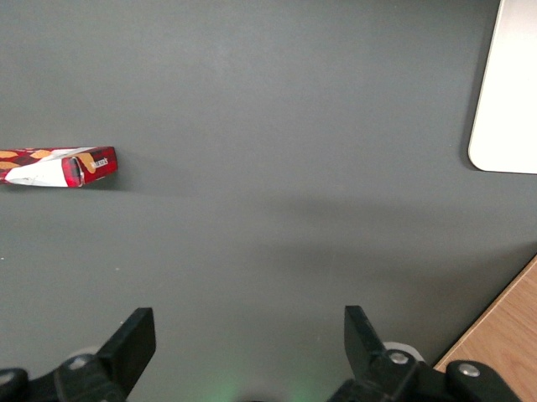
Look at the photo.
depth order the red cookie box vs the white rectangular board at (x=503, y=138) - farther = the white rectangular board
